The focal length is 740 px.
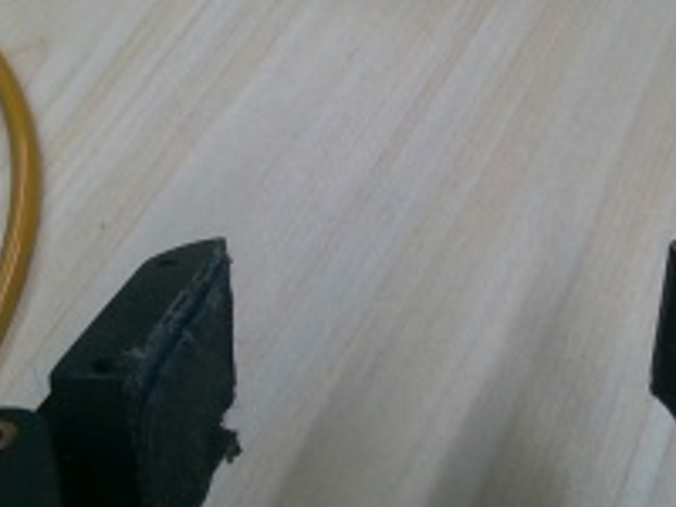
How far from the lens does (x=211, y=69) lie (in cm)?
17.1

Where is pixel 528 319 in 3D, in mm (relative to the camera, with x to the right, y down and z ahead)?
(37, 13, 140)

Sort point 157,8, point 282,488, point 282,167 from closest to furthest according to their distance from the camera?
point 282,488 → point 282,167 → point 157,8

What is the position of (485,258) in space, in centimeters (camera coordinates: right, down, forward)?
(3.0, 0.1, 14.6)

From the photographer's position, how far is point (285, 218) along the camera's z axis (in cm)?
15.3

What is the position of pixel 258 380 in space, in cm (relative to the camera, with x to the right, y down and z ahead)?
(-1.4, 2.3, 13.8)

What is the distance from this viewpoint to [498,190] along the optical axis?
153 millimetres

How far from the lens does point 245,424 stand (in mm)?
134

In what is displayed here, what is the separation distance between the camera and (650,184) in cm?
15.2

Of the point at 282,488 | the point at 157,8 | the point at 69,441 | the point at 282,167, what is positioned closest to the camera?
the point at 69,441

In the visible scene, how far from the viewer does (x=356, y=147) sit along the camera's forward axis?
0.523 feet

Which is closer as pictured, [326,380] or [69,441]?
[69,441]

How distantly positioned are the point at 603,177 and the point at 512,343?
43mm

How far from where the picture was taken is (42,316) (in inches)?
5.73

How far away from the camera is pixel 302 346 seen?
14.0 centimetres

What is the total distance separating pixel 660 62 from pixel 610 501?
0.332 feet

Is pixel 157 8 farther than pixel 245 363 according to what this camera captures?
Yes

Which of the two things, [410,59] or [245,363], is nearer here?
[245,363]

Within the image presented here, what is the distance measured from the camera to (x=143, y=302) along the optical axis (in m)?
0.082

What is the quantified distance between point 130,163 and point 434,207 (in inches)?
2.59

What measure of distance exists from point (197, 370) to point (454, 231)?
0.077 metres

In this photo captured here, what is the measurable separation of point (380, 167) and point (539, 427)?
0.063 metres
